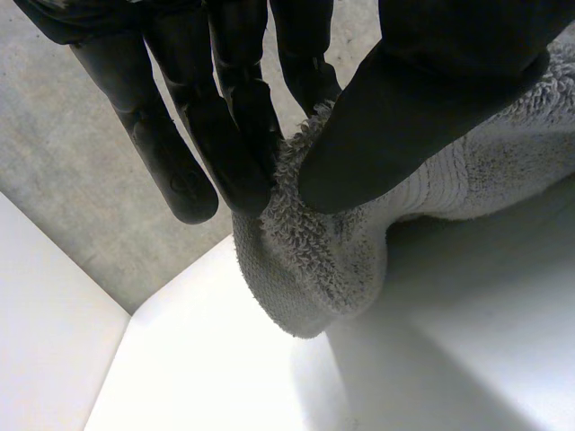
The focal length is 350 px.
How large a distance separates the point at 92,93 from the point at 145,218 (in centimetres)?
24.8

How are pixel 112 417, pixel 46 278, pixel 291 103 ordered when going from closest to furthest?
pixel 112 417
pixel 46 278
pixel 291 103

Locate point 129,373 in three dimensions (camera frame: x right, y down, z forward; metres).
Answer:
(-0.230, 0.226, 0.508)

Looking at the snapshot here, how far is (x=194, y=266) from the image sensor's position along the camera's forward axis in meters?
0.717

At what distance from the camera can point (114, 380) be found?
51.7 centimetres

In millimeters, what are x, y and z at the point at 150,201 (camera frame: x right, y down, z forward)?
(-274, -34, 700)

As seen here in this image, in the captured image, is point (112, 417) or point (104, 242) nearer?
point (112, 417)

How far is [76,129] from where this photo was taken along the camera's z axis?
2.111 ft

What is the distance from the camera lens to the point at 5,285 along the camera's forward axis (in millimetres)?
512

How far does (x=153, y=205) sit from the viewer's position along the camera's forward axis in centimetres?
70.3

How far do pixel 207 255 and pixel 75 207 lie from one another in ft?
0.868

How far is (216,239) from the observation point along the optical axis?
0.744m

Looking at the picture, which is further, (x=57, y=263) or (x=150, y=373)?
(x=57, y=263)

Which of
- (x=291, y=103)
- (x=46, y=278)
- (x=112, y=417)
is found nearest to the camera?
(x=112, y=417)

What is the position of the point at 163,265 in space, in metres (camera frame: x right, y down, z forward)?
(-0.261, 0.098, 0.734)

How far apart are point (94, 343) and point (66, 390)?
0.109m

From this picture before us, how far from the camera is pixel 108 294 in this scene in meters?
0.712

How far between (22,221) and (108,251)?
0.152 metres

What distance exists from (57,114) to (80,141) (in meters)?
0.058

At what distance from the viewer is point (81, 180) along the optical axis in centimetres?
66.4

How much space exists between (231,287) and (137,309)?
283 mm

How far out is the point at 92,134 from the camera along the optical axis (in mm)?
651

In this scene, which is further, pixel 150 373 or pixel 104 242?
pixel 104 242
